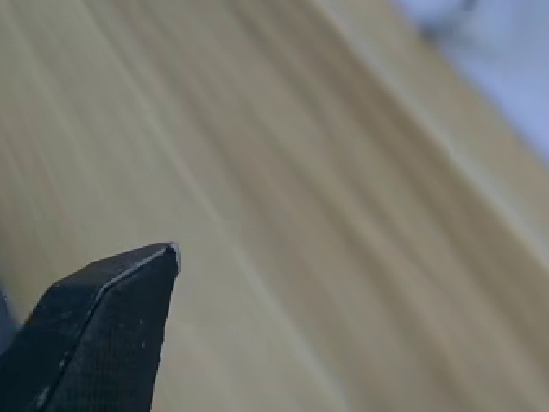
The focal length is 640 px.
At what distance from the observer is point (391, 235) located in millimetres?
338

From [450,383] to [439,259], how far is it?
0.067m

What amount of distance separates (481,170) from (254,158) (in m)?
0.135

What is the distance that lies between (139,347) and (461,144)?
327 mm

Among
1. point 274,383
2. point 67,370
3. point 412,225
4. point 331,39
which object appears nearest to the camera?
point 67,370

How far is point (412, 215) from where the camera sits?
0.347 meters

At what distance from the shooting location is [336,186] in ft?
1.156

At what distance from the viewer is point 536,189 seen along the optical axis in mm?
369

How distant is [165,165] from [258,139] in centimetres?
5.4

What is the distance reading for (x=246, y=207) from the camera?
1.111 feet

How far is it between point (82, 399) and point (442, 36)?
15.75 inches

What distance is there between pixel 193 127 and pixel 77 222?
8.3cm

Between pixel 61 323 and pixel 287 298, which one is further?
pixel 287 298

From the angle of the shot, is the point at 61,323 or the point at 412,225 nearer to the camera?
the point at 61,323

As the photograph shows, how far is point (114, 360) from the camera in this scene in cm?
8.1

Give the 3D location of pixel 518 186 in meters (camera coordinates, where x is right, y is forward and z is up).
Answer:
(0.146, 0.368, 0.012)

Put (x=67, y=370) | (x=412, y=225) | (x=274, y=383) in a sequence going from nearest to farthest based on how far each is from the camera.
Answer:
(x=67, y=370), (x=274, y=383), (x=412, y=225)

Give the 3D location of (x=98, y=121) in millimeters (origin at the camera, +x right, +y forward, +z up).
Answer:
(-95, 360, 46)

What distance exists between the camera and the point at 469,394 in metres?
0.293

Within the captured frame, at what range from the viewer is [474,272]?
13.03 inches

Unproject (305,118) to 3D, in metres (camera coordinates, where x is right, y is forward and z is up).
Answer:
(0.019, 0.378, 0.052)

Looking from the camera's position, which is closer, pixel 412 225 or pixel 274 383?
pixel 274 383

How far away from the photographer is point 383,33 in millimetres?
431
